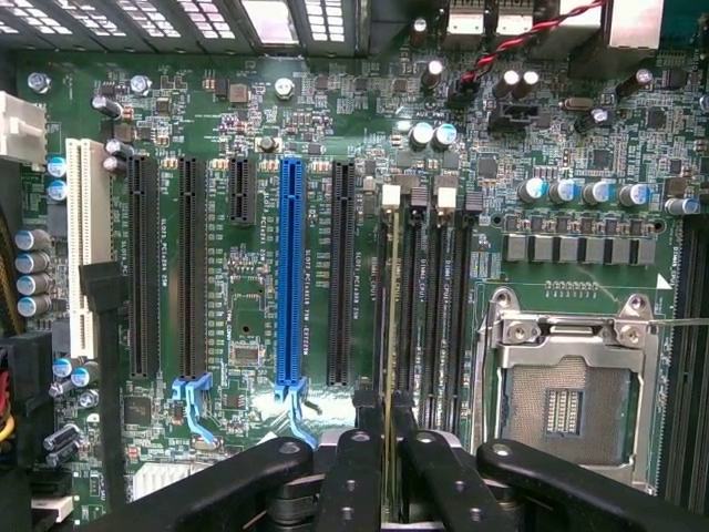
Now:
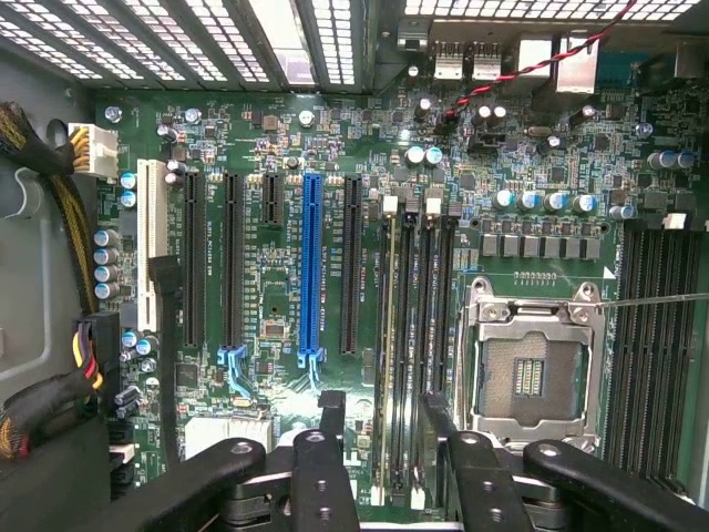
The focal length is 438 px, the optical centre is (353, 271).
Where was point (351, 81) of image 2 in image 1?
[340, 37]
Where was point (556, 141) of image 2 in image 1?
[602, 115]
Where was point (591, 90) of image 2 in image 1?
[654, 44]
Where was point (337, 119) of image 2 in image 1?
[323, 88]
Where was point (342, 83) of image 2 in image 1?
[329, 40]
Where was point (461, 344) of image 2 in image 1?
[480, 371]
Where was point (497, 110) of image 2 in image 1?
[528, 75]
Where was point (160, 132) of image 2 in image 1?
[95, 104]
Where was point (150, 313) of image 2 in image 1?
[85, 335]
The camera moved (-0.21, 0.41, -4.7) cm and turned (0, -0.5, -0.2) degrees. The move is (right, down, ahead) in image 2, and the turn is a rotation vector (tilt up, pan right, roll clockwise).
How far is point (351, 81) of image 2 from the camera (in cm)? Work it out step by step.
Same point in image 1: (340, 37)
Lens distortion: small
Corrected for the turn = (340, 37) rotated by (0, 0.5, 0.2) degrees = (345, 37)
Disparity in y = 37 - 81 = -44 px
Pixels from centre = 37 - 271 = -234 px
Depth = (focal length * move down - pixels from centre * move ahead) / disparity = (438 * 0.41 - (-234) * (-4.7)) / (-44) = (179.58 - 1099.8) / (-44) = -920.22 / (-44) = 20.9 cm
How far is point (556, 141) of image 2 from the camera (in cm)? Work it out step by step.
Same point in image 1: (602, 115)
Lens distortion: small
Corrected for the turn = (602, 115) rotated by (0, 0.5, 0.2) degrees = (608, 115)
Disparity in x = 608 - 556 = 52 px
Pixels from centre = 608 - 353 = 255 px
Depth = (focal length * move right - pixels from centre * move ahead) / disparity = (438 * (-0.21) - 255 * (-4.7)) / 52 = (-91.98 - (-1198.5)) / 52 = 1106.52 / 52 = 21.3 cm
